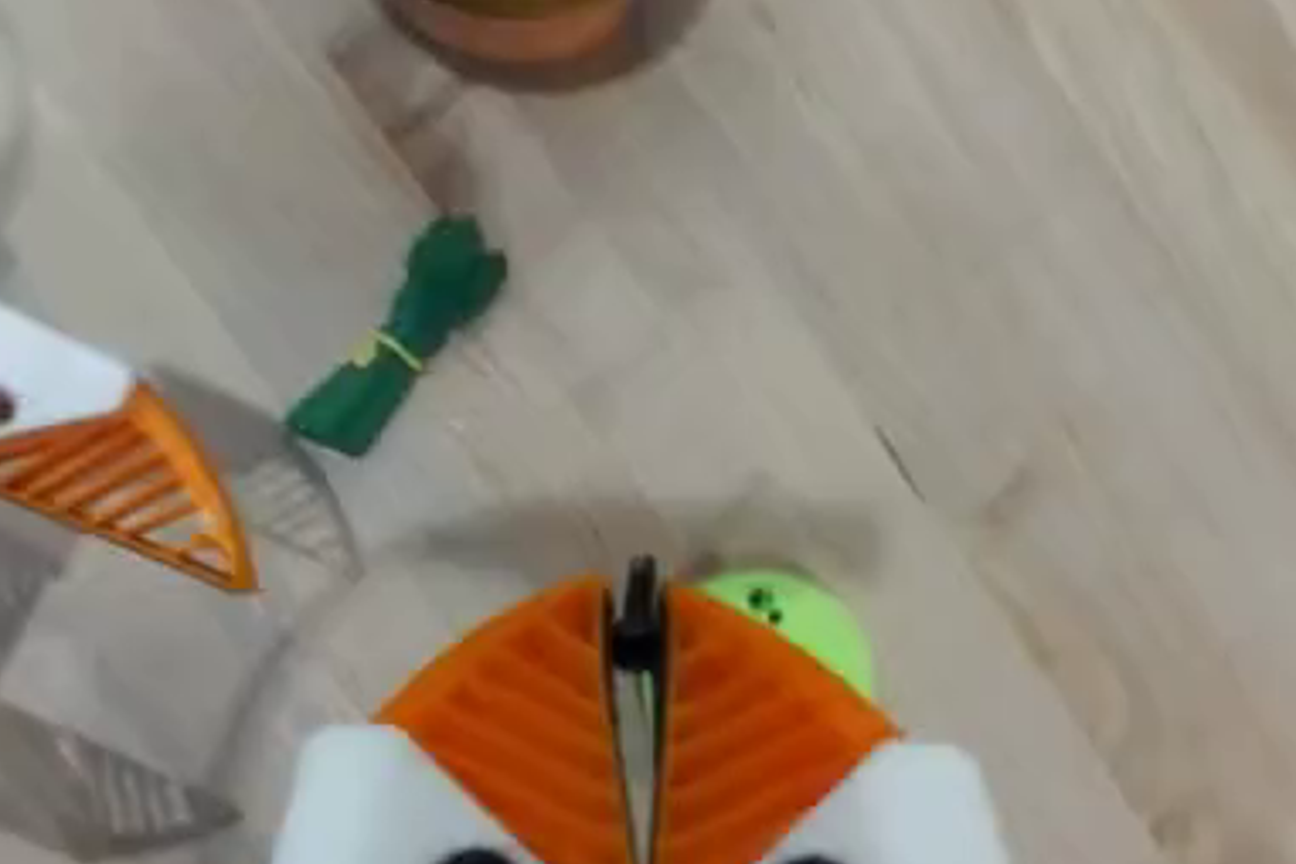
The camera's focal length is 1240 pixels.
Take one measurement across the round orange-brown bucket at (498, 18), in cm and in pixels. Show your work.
Actual span ≈ 8.4 cm
Edges: (396, 13), (627, 13)
Span in pixels = 627 - 396 = 231 px
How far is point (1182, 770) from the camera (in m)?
0.512
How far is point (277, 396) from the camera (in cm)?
46.6
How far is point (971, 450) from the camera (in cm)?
49.5
